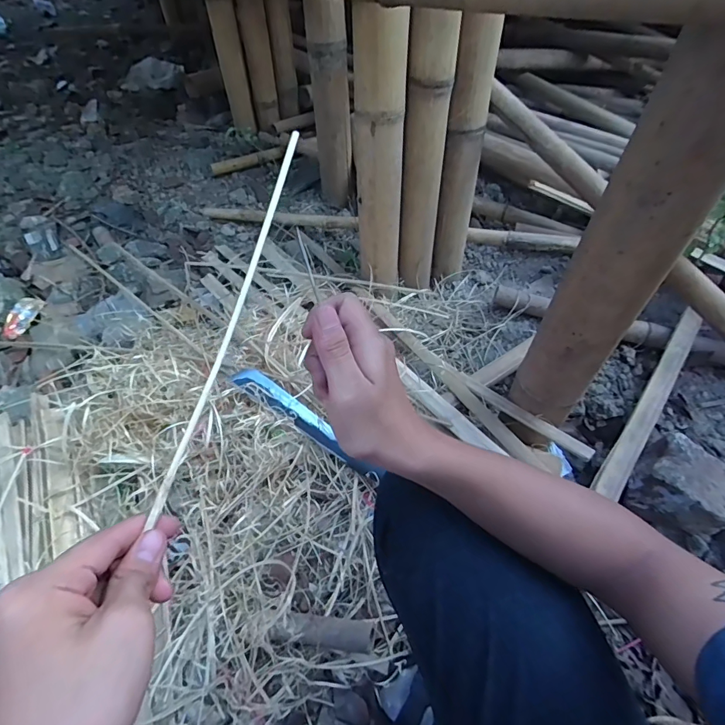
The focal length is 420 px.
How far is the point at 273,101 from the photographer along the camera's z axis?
1.481 m

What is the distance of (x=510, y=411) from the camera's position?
0.693m

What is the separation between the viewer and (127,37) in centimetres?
211.3

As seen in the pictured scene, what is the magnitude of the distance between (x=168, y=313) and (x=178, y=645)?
0.614 meters

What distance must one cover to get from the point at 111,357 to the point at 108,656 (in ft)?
2.378

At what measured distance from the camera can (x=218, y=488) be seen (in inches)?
27.79

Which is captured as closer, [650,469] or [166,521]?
[166,521]

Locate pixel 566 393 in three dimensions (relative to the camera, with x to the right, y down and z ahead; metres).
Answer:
(0.302, 0.046, 0.628)

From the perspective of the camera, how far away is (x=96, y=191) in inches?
50.48

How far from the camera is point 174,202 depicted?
4.250ft

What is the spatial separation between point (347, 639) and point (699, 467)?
0.582 m

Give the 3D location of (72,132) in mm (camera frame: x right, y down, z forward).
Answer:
(-1031, -819, 1511)

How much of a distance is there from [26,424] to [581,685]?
2.889ft

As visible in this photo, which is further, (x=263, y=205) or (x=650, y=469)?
(x=263, y=205)

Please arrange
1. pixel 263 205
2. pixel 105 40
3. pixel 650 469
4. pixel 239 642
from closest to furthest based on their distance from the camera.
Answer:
pixel 239 642, pixel 650 469, pixel 263 205, pixel 105 40

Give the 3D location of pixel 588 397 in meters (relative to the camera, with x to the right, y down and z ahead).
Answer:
(0.448, 0.069, 0.842)

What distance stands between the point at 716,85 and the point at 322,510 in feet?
2.280

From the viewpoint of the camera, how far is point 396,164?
77.9cm

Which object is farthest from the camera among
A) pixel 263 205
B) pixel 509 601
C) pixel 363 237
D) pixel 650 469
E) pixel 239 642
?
pixel 263 205

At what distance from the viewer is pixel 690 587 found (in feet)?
0.953

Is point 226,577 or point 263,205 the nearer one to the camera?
point 226,577

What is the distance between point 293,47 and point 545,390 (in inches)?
56.61

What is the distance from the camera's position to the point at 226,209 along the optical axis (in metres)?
1.289
